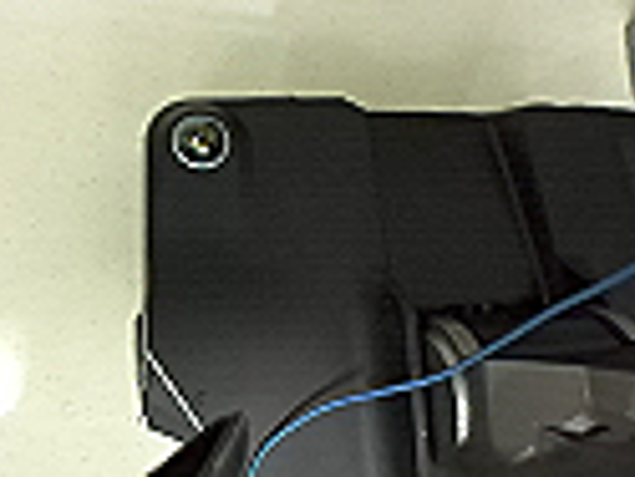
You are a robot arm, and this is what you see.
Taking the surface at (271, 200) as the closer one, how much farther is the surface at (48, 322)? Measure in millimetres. ~207 millimeters
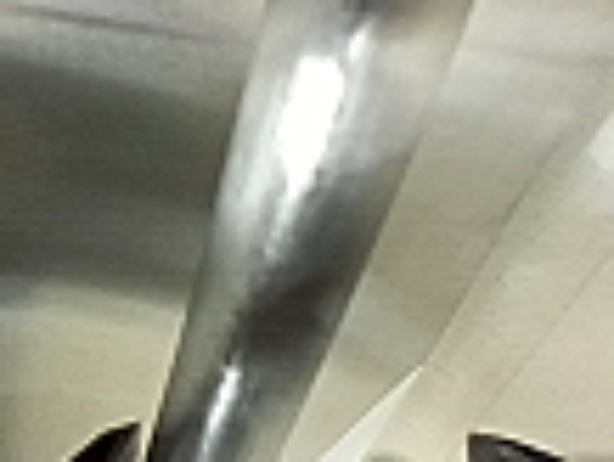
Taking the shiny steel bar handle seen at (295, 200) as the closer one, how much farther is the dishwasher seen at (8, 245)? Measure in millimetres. ~69 millimeters
